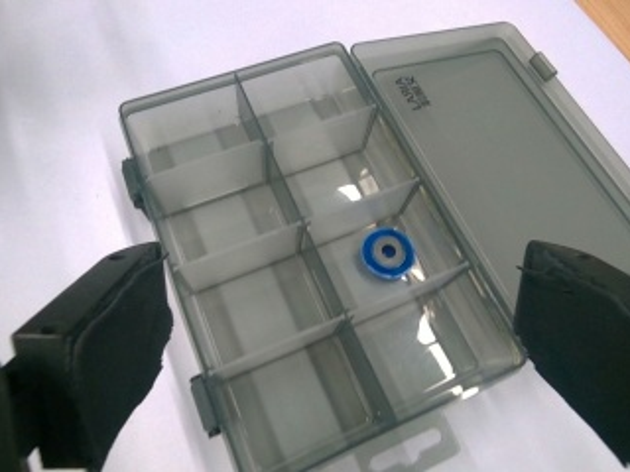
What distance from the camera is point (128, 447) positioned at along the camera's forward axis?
0.640 feet

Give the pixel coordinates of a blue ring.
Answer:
(388, 254)

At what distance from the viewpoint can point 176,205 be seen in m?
0.234

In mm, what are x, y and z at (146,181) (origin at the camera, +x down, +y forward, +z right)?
(-26, 203, -81)

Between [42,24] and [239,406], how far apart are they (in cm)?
28.9

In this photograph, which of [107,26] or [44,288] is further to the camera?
[107,26]

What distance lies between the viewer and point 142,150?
0.805 feet

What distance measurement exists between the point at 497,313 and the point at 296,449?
0.370 feet

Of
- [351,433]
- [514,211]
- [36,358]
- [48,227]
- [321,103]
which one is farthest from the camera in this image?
[321,103]

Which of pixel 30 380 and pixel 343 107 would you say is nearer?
pixel 30 380

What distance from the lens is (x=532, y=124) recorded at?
0.281m

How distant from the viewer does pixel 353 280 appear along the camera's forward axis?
234 millimetres

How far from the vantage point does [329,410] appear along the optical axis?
0.208 m

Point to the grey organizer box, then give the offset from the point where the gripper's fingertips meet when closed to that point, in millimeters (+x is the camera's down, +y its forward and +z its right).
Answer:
(300, 286), offset (19, 118, -13)

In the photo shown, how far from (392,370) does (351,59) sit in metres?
0.173

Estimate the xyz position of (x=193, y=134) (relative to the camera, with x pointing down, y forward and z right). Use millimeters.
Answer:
(-62, 260, -74)

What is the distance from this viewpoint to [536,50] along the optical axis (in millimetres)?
312

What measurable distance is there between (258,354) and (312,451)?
6.0 cm

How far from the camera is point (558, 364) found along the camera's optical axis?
8.2cm
